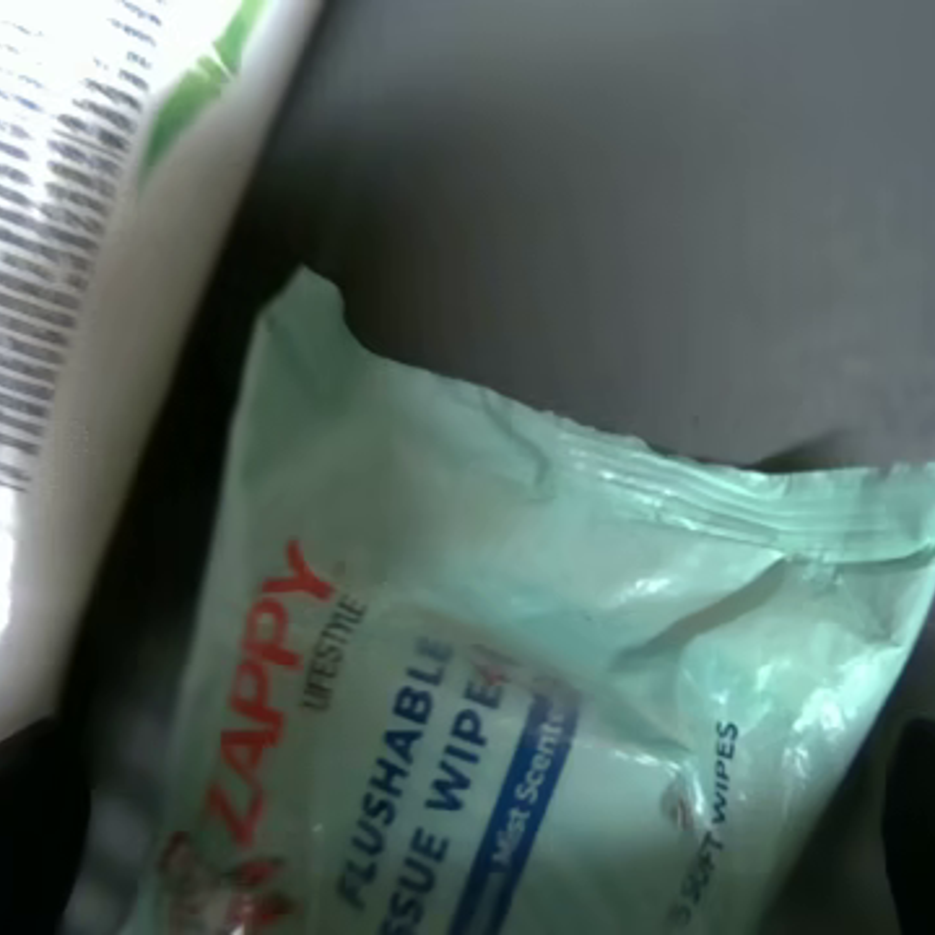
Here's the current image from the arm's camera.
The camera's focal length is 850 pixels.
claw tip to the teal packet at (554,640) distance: 1.9 cm
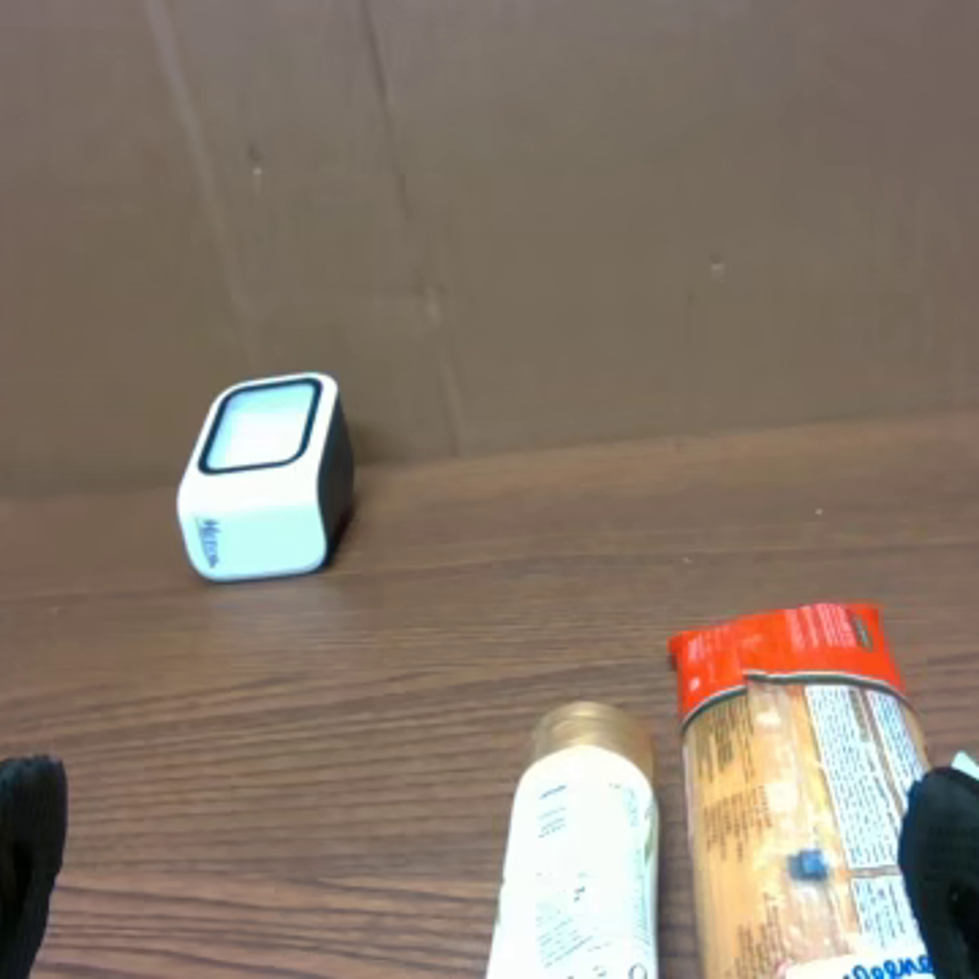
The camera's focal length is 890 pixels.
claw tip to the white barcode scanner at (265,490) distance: 44.9 cm
